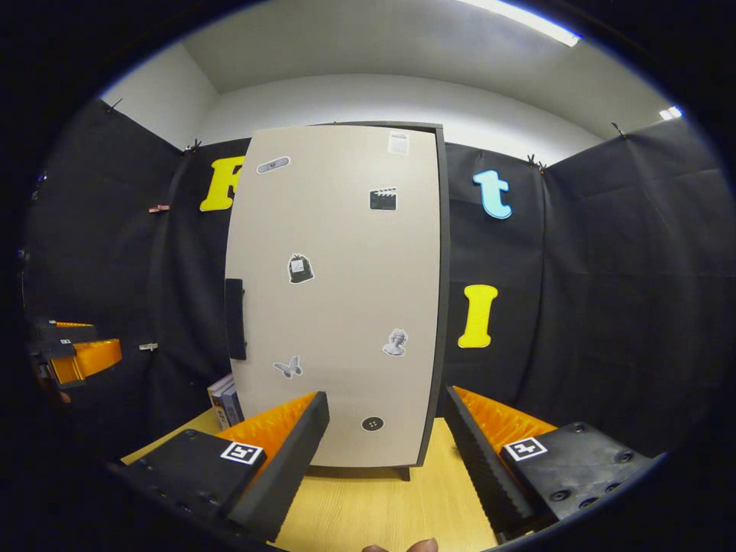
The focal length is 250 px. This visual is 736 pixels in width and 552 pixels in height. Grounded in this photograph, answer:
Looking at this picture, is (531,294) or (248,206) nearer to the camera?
(248,206)

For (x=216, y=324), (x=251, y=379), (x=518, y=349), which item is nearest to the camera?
(x=251, y=379)

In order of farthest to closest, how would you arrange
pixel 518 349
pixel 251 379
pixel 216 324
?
pixel 518 349 → pixel 216 324 → pixel 251 379

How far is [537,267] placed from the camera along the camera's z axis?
0.966 m

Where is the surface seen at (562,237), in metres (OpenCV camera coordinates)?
(0.883, -0.210, 0.856)

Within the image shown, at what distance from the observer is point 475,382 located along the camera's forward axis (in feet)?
3.094

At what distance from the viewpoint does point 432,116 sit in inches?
40.57

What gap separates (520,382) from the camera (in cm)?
93.5

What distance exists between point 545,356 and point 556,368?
98 mm

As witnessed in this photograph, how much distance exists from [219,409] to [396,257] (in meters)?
0.666

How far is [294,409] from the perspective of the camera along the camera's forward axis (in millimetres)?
116

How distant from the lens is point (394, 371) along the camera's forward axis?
0.377 metres

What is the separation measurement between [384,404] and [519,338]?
88.4 centimetres

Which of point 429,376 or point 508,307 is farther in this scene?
point 508,307

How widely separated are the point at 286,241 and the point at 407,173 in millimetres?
237

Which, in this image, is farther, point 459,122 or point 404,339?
point 459,122

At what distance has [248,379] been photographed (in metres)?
0.350

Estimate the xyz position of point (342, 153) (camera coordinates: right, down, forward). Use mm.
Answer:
(-48, -243, 381)

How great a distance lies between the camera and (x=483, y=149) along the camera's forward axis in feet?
3.376

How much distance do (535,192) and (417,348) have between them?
1.173 metres

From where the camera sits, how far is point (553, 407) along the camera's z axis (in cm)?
69.2

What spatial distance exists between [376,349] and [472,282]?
73.6cm

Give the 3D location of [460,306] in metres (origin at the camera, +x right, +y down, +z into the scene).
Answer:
(0.381, 0.141, 0.958)
